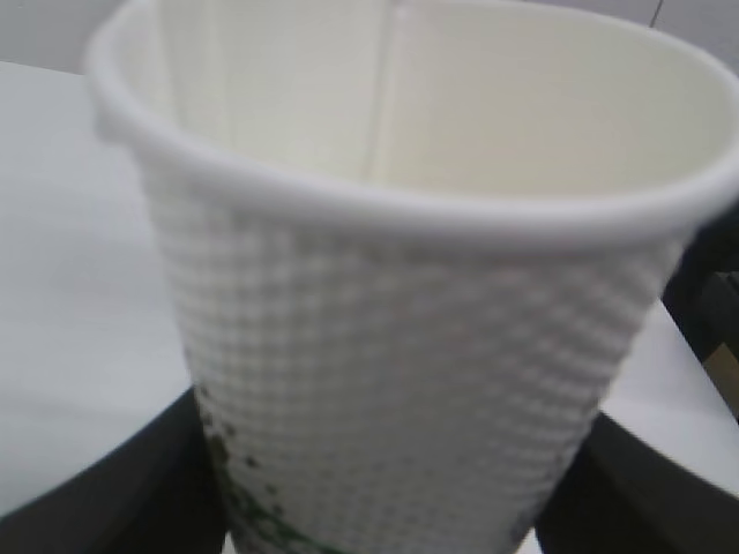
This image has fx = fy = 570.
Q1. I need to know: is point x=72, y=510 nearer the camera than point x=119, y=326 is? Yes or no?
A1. yes

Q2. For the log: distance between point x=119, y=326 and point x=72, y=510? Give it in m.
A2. 0.237

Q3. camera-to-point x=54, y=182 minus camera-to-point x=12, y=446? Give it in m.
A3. 0.164

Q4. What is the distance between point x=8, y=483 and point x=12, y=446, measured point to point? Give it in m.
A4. 0.017

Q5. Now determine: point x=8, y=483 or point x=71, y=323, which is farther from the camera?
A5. point x=71, y=323

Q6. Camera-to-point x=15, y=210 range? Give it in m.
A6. 0.346

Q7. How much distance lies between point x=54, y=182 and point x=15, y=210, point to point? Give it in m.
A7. 0.040

